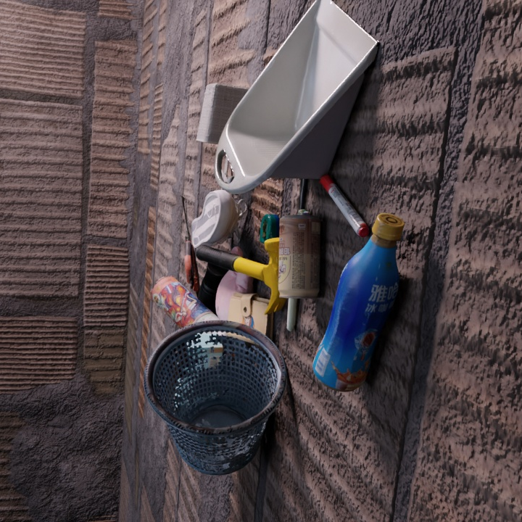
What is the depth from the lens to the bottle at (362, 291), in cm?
74.4
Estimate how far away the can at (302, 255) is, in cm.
93.9
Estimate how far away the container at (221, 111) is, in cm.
130.5
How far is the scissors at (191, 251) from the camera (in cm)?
140.2
